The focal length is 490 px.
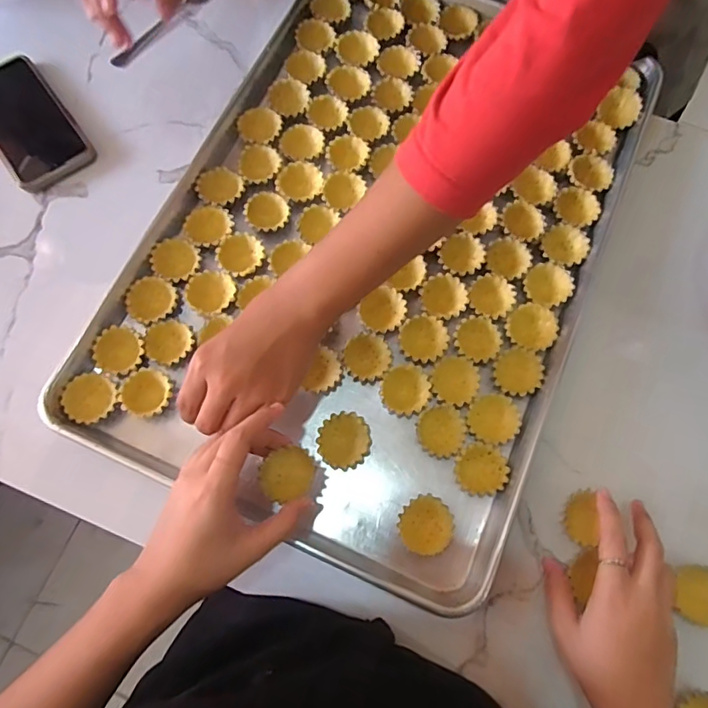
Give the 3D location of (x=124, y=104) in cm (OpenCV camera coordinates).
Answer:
(-24.1, -26.4, 53.7)

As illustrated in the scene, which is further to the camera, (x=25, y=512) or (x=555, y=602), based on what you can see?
(x=25, y=512)

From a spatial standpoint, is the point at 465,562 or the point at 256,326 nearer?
the point at 256,326

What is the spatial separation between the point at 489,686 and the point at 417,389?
240mm

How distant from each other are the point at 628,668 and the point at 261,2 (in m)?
0.74

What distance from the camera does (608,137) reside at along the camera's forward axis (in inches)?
19.78

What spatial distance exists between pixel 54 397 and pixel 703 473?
0.58m

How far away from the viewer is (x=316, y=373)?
17.88 inches

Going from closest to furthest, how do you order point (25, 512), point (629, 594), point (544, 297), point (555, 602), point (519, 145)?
1. point (519, 145)
2. point (629, 594)
3. point (555, 602)
4. point (544, 297)
5. point (25, 512)

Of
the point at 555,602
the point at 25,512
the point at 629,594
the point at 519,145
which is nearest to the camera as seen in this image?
the point at 519,145

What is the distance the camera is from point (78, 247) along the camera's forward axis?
19.52 inches

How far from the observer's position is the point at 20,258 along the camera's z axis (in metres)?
0.49

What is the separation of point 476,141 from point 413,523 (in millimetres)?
291

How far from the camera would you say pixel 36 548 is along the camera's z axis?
1.18m

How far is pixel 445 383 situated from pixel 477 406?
0.114 ft

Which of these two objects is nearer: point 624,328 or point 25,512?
point 624,328

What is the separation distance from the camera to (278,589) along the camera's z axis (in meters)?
0.41

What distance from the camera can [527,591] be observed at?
0.40 meters

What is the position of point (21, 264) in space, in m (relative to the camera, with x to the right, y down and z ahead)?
(-0.318, -0.086, 0.492)

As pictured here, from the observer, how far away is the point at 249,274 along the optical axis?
1.533ft

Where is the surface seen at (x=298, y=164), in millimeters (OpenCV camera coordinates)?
(-54, -191, 502)

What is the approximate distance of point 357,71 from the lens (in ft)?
1.74
